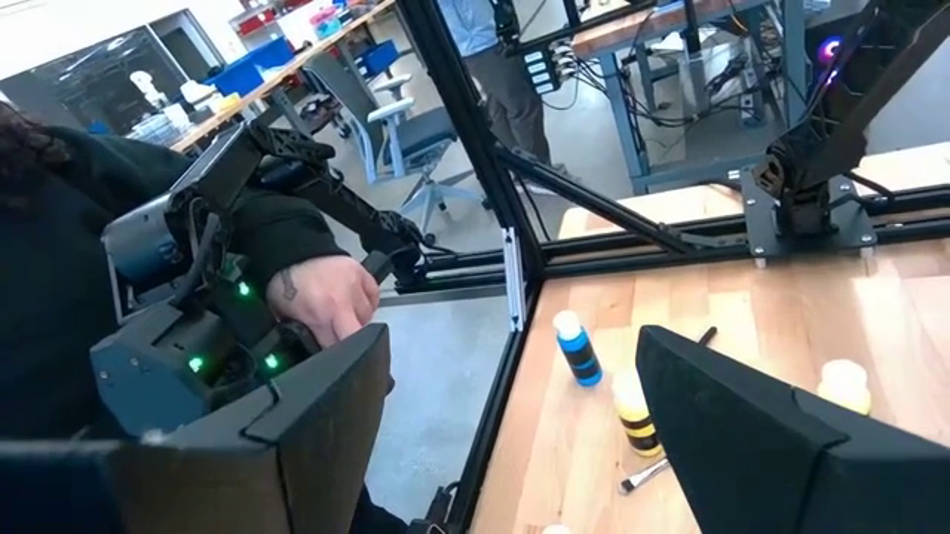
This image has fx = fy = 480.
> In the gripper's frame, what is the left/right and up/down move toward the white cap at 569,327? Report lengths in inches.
3.8 in right; 7.8 in down
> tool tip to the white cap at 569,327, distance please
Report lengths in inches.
17.3 in
